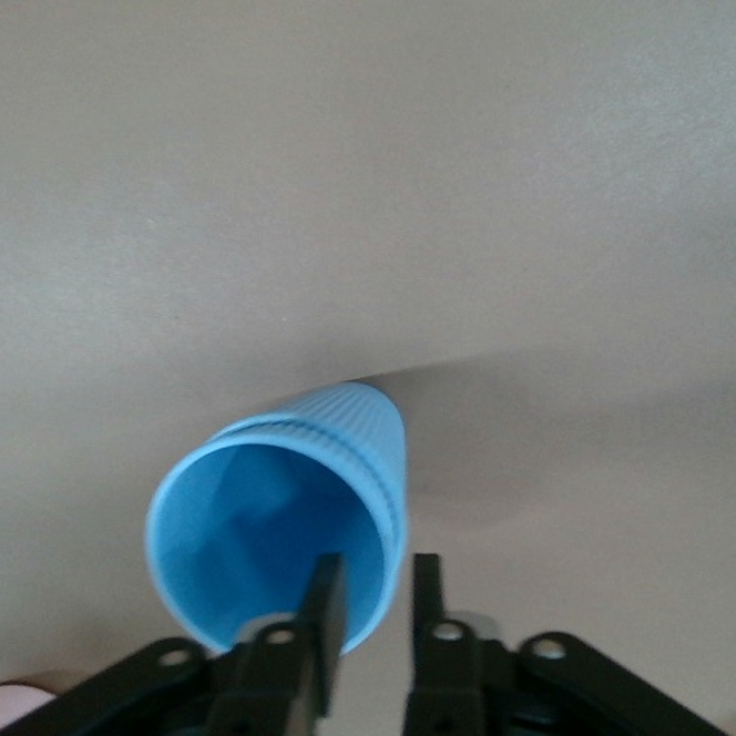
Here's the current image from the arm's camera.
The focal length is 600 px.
Input: Is the cup at (x=284, y=514) on the left or right of the gripper as seen in the photo? Tell me briefly.
Output: I'd say left.
Input: What's the remaining forward stroke to the cup at (x=284, y=514)? Tell me briefly.
Output: Something like 108 mm.
